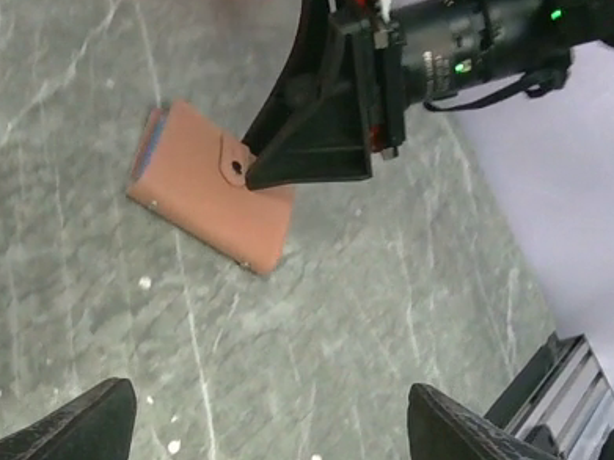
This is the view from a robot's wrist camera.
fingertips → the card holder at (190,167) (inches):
10.3
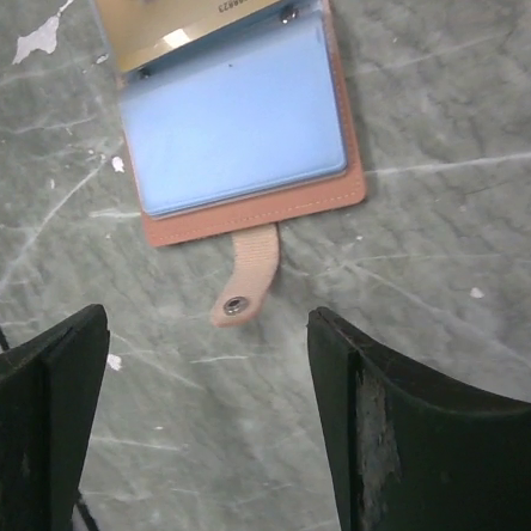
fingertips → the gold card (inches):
5.2
